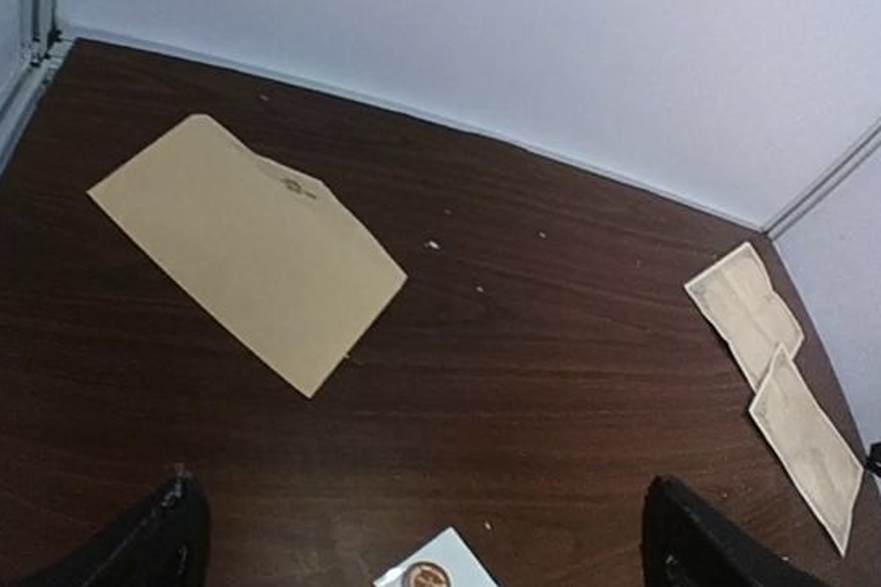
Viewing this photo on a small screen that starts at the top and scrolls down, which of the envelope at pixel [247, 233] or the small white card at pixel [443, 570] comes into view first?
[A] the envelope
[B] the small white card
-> A
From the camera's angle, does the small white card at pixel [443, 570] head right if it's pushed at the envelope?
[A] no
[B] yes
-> A
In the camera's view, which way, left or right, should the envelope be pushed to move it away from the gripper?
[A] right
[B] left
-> B
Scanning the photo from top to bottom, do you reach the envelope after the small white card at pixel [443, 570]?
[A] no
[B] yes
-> A
